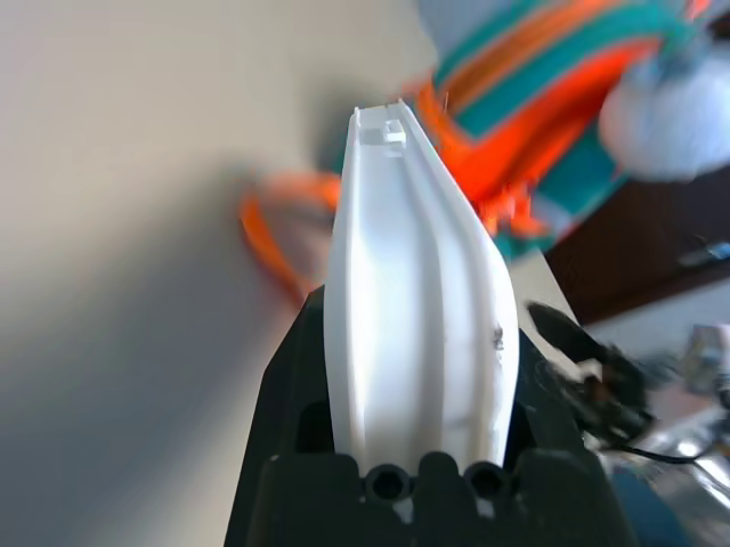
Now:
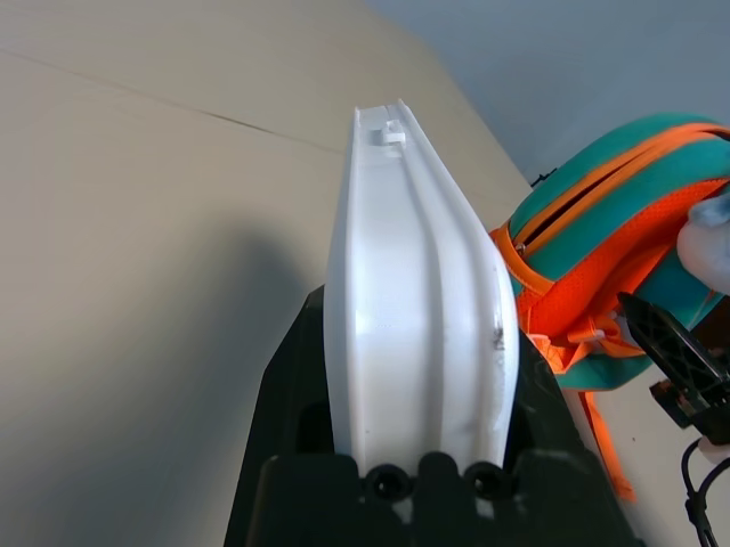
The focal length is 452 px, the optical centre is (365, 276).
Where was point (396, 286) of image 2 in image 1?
moved
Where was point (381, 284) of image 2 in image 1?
moved
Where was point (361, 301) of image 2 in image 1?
moved
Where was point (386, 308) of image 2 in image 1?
moved
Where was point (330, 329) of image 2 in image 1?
on the gripper
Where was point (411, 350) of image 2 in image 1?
moved
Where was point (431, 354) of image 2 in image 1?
moved
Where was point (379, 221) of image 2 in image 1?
moved
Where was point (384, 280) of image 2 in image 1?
moved
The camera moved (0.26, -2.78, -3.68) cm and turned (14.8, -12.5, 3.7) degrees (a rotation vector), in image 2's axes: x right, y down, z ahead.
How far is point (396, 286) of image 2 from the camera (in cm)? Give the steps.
Same point in image 1: it moved, so can't triangulate
Depth by eye ≈ 8.1 cm
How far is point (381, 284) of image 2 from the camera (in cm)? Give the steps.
Same point in image 1: it moved, so can't triangulate
Depth by eye ≈ 8.1 cm
